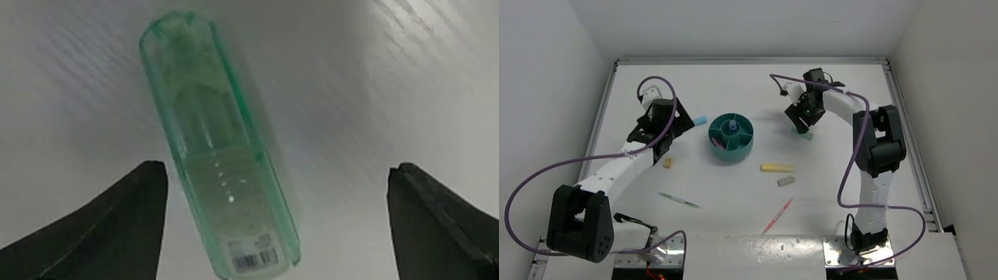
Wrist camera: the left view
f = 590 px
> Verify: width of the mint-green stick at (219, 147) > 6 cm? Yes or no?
No
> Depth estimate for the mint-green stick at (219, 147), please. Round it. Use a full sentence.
The picture puts the mint-green stick at (219, 147) at a depth of 16 cm.
